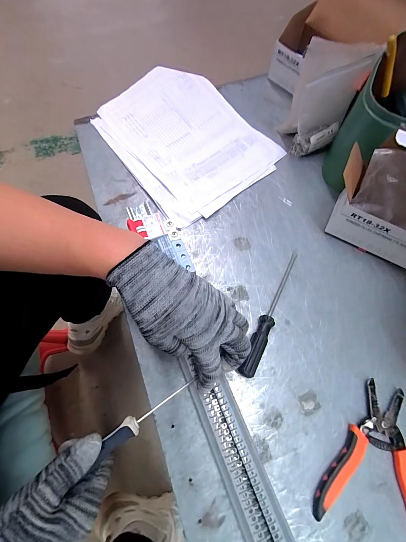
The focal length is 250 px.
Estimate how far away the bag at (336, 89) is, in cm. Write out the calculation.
Edges: (359, 44), (295, 156)
True size across the line of sight ≈ 20.6 cm
Size in the image = √((359 − 295)² + (156 − 44)²) = 129 px
Distance from the camera = focal length × true size / size in the image = 250 × 20.6 / 129 = 39.9 cm
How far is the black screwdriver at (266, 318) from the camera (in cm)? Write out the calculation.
Edges: (296, 251), (244, 377)
True size across the line of sight ≈ 18.6 cm
Size in the image = √((296 − 244)² + (377 − 251)²) = 136 px
Distance from the camera = focal length × true size / size in the image = 250 × 18.6 / 136 = 34.2 cm
